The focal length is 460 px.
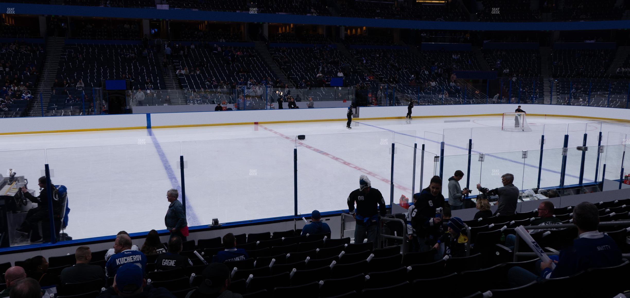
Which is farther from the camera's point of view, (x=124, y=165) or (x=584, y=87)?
(x=584, y=87)

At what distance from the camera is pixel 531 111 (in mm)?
29484

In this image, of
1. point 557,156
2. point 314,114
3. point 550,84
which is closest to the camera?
point 557,156

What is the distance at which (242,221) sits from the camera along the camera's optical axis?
8.26 metres

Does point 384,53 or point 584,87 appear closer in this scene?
point 584,87

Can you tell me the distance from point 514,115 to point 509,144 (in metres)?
9.04

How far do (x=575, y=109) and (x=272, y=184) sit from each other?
85.3 feet

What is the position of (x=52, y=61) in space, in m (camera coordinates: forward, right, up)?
(28.59, -16.36, 5.45)

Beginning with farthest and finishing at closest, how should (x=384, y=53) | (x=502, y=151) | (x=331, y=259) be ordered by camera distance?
1. (x=384, y=53)
2. (x=502, y=151)
3. (x=331, y=259)

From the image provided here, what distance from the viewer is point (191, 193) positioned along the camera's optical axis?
810 cm

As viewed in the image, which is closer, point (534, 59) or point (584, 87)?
point (584, 87)

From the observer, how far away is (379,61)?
37.7 m

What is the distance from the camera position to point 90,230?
739 cm

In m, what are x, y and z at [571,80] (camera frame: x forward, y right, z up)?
(29.36, 16.38, 4.37)

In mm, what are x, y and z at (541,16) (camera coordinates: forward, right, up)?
(40969, 20201, 11804)

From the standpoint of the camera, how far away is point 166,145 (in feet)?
29.0

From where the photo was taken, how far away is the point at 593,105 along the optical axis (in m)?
27.7

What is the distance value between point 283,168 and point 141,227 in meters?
2.72

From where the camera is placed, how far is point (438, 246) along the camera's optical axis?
17.5 feet

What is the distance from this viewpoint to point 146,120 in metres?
21.4

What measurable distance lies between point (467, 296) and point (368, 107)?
76.6 feet

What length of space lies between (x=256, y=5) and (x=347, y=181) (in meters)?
28.7

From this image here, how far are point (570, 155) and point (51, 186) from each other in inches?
386
